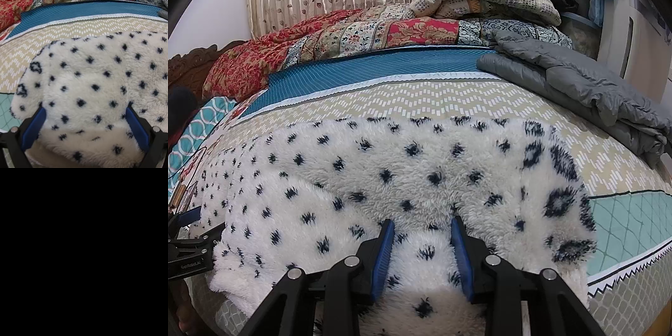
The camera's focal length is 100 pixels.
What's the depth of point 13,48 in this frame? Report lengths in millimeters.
roughly 255 mm
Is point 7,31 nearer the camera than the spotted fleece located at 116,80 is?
no
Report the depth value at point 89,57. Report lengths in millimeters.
roughly 110 mm
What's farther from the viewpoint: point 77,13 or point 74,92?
point 77,13
